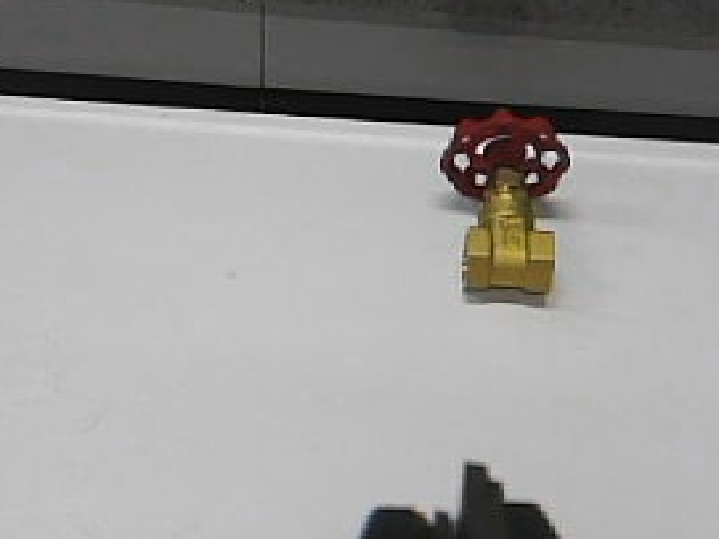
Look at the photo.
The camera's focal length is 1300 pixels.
From where this photo was taken, how far away is the spot at (481, 242)? (in centimeters) No need to be exact. Answer in JSON.
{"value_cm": 49}
Can you tell how far the spot at (41, 168) is from the camera? (in centimeters) No need to be exact. Answer in JSON.
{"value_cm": 55}
Estimate the distance that separates the spot at (258, 319) and the spot at (338, 460). (in centimeters) No need to be exact. Answer in JSON.
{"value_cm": 8}
I need the actual distance from the spot at (41, 168) to the spot at (518, 335), not the on-screen one. (in centimeters) No need to be exact. Answer in JSON.
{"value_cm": 21}
